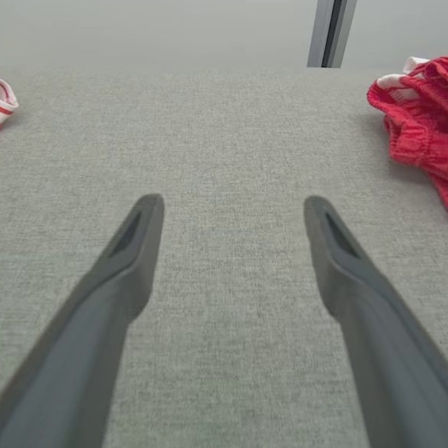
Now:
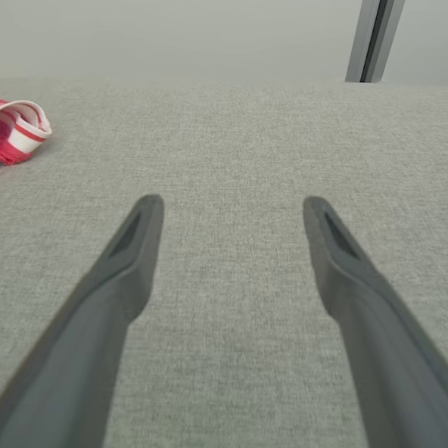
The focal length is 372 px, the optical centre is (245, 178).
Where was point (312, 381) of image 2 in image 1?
[236, 290]
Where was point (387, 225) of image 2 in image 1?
[313, 176]
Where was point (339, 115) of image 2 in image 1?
[284, 92]
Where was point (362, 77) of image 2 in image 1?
[323, 67]
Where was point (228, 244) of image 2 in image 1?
[174, 193]
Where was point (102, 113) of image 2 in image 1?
[67, 92]
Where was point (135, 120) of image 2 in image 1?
[98, 97]
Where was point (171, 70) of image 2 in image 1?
[139, 60]
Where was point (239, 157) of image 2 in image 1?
[190, 126]
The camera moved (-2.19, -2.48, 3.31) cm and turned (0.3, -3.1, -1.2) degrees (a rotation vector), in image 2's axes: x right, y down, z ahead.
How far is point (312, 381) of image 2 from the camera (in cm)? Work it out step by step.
In image 1: (236, 290)
Lens distortion: small
Without the rotation = (236, 290) rotated by (-0.3, 3.1, 1.2) degrees = (254, 292)
Disparity in y = 292 − 381 = -89 px
Pixels from centre = 292 − 178 = 114 px
Depth = (focal length × move down − pixels from centre × move ahead) ÷ disparity = (372 × (-2.48) − 114 × 3.31) ÷ (-89) = (-922.56 − 377.34) ÷ (-89) = -1299.9 ÷ (-89) = 14.6 cm
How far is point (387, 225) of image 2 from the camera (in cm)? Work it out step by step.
In image 1: (313, 176)
Lens distortion: small
Without the rotation = (313, 176) rotated by (-0.3, 3.1, 1.2) degrees = (334, 180)
Disparity in x = 334 − 387 = -53 px
Pixels from centre = 334 − 245 = 89 px
Depth = (focal length × move right − pixels from centre × move ahead) ÷ disparity = (372 × (-2.19) − 89 × 3.31) ÷ (-53) = (-814.68 − 294.59) ÷ (-53) = -1109.27 ÷ (-53) = 20.9 cm
